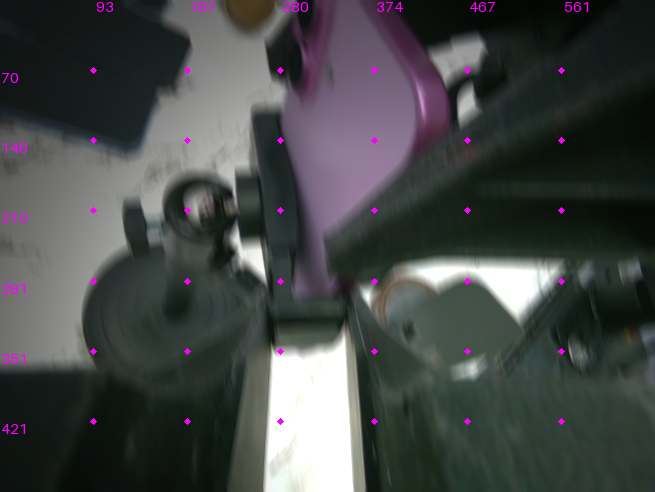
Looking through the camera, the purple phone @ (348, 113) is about 9.8 centimeters away.
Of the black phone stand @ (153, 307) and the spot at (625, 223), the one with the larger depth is the black phone stand @ (153, 307).
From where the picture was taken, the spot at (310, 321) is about 12.1 centimeters away.
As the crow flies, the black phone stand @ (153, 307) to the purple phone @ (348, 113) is 22.7 centimeters.
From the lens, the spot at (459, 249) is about 9.8 centimeters away.
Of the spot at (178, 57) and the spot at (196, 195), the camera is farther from the spot at (178, 57).
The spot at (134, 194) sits 31.1 centimeters from the camera.
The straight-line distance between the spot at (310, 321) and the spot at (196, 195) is 6.1 centimeters.
